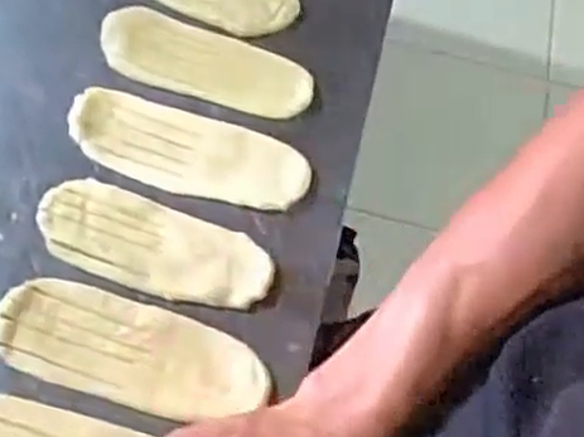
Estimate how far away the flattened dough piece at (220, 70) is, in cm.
62.9
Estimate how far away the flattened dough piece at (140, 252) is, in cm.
55.8
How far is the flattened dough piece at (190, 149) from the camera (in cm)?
59.3
